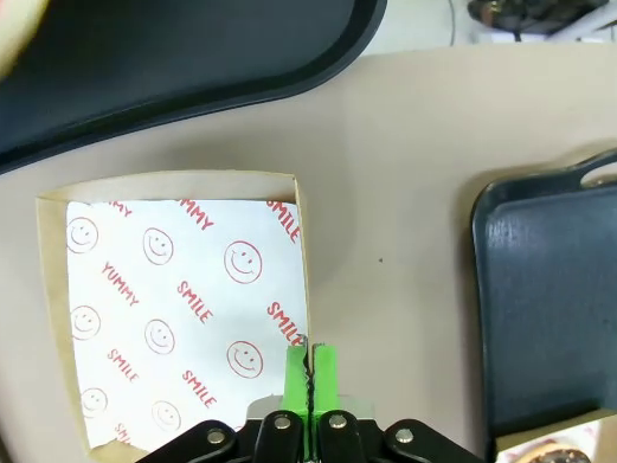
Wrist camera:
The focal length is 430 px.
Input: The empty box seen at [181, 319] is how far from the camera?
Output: Its depth is about 18.3 centimeters.
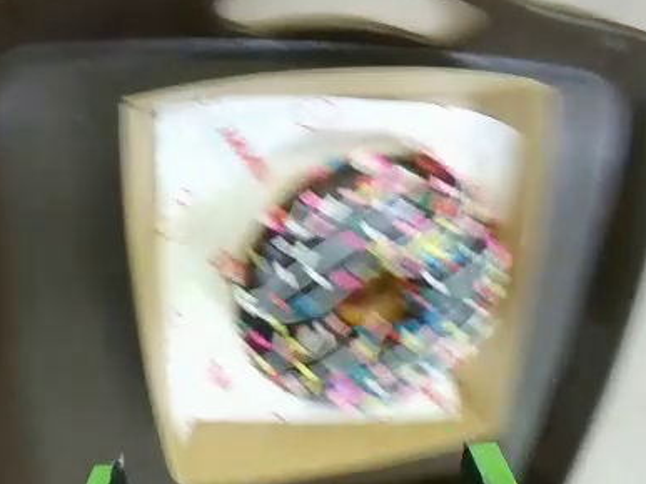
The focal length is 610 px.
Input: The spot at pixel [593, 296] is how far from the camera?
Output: Its depth is about 26.3 centimeters.
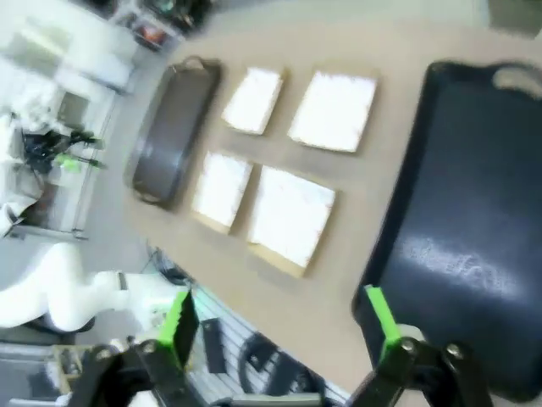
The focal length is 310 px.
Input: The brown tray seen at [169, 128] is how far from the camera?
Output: Its depth is about 80.8 centimeters.
